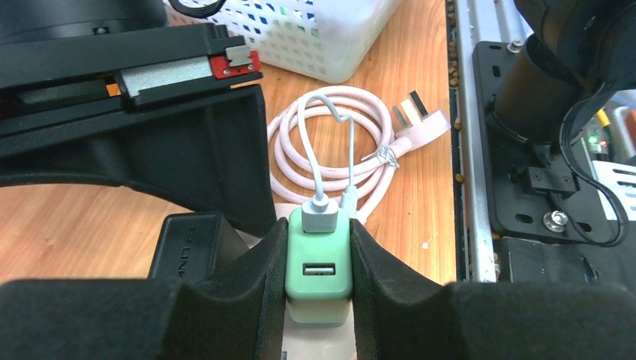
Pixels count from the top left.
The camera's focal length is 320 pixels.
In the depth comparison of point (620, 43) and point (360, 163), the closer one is point (620, 43).
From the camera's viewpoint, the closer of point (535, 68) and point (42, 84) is point (42, 84).
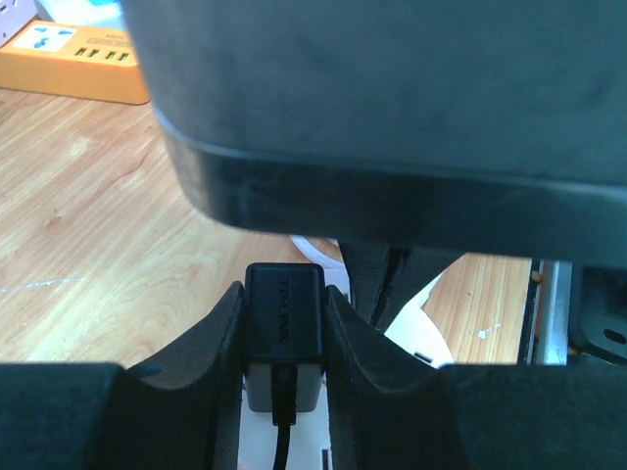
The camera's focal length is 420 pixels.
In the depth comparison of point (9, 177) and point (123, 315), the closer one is point (123, 315).
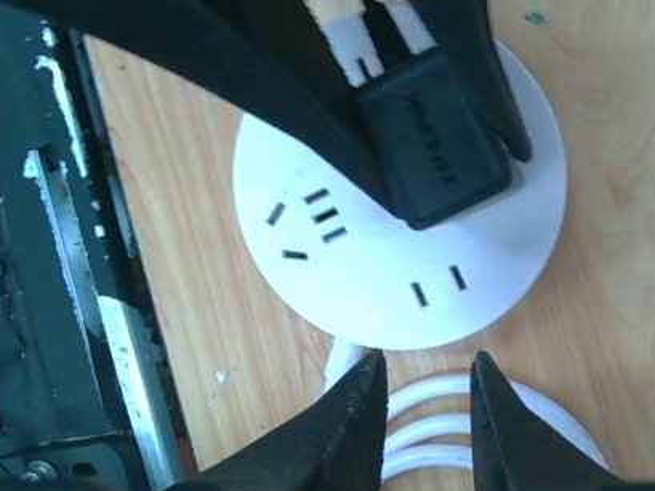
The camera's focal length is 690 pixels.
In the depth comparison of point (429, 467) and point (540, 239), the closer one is point (540, 239).
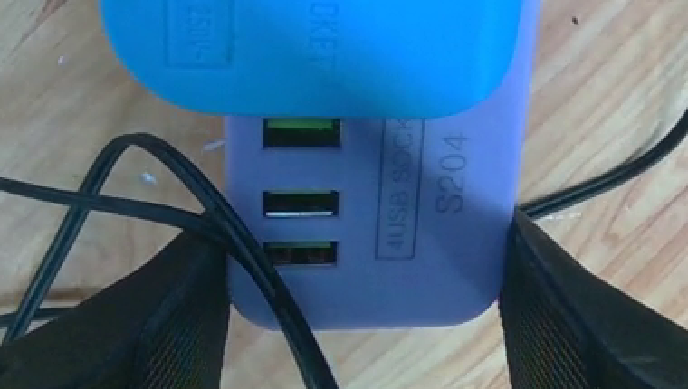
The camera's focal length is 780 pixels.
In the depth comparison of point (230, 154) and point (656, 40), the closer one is point (230, 154).
